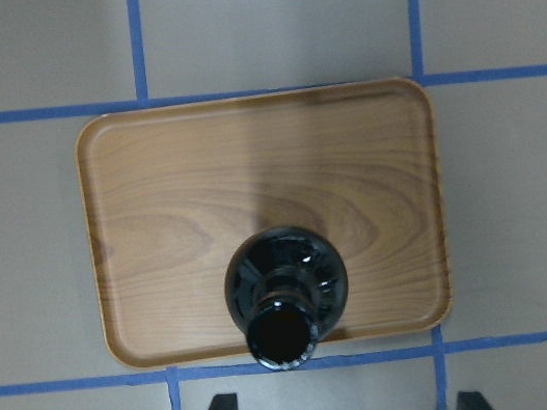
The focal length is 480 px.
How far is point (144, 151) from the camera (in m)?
0.420
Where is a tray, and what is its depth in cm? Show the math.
Position in the image: (336, 161)
Edge pixels: (90, 245), (439, 200)
Size in pixels = √((439 − 90)² + (245 − 200)²) = 352 px
True size ≈ 31.2 cm
Distance = focal length × true size ÷ size in pixels = 480 × 31.2 ÷ 352 = 42.5 cm
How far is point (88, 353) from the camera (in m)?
0.432
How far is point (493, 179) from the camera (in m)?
0.435
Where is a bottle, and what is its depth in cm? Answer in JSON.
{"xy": [276, 310], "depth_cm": 22.1}
